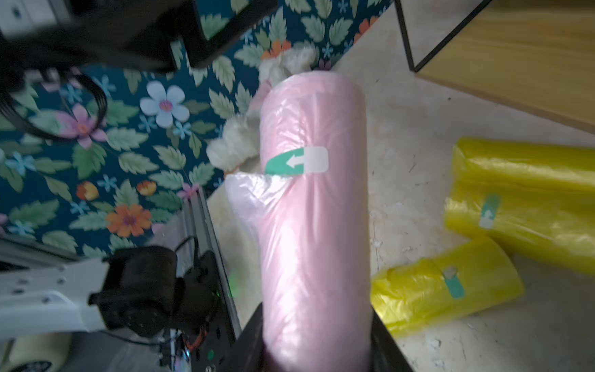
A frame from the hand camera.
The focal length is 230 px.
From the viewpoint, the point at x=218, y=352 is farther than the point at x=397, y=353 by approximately twenty-five centimetres.
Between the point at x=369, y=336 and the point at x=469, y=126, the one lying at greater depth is the point at x=469, y=126.
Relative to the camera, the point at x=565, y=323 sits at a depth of sixteen centimetres.
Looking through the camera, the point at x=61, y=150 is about forty-six centimetres away.
